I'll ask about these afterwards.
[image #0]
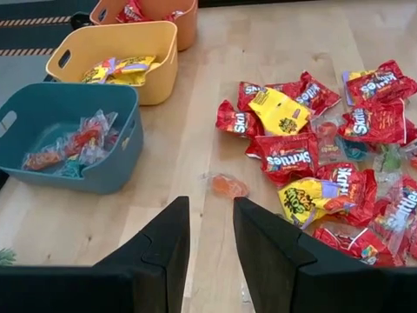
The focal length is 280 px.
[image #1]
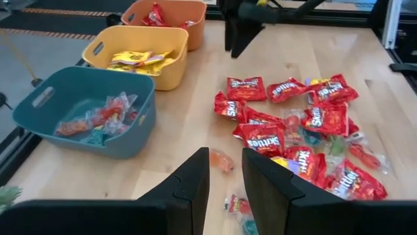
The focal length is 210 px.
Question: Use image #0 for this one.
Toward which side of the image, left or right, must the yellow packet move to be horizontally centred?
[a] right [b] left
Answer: b

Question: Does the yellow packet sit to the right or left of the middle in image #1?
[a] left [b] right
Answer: a

